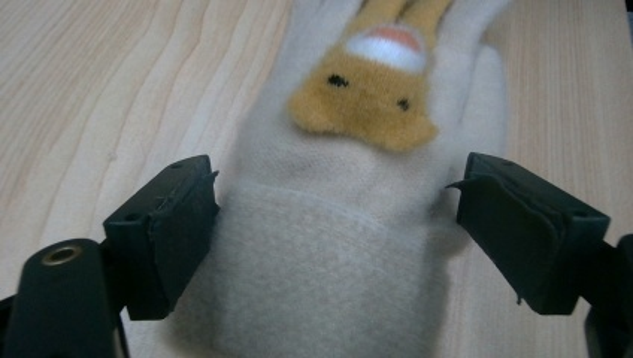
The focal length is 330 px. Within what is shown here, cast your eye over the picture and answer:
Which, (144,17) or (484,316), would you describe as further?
(144,17)

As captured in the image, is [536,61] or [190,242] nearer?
[190,242]

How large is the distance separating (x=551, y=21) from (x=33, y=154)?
0.900 ft

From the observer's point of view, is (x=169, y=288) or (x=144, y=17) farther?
(x=144, y=17)

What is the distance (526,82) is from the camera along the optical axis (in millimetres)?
168

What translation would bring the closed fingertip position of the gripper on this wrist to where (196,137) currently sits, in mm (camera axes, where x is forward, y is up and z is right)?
(34, 13, -57)

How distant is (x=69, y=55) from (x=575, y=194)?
24.4 centimetres

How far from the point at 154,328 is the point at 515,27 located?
0.759 ft

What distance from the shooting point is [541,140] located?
15.5 centimetres

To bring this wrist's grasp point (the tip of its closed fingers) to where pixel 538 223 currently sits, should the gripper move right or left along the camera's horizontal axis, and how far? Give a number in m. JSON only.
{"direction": "right", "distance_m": 0.042}

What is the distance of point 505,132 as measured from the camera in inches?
6.03

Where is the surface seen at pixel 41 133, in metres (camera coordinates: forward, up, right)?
(0.137, 0.020, -0.118)

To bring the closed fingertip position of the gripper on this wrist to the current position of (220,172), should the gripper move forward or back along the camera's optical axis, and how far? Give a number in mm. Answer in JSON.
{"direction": "forward", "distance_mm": 26}

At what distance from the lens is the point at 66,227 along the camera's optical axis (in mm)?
123

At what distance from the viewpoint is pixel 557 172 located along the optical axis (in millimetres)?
148

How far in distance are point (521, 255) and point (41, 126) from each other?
0.599ft

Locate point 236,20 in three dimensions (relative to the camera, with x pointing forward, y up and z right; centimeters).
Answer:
(17.1, 8.4, -4.2)

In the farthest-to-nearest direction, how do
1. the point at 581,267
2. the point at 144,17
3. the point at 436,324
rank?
the point at 144,17
the point at 436,324
the point at 581,267

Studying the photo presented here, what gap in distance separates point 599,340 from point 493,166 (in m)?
0.042

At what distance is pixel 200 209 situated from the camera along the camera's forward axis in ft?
0.281

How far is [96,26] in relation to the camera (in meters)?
0.163

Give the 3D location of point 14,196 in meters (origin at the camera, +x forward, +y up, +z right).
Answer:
(0.126, -0.007, -0.118)

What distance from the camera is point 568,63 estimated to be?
17.7cm

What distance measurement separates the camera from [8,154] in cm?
13.3

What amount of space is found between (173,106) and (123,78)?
0.030 m

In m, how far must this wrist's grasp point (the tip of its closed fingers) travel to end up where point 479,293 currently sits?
0.077

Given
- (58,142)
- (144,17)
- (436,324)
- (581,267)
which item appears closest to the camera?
(581,267)
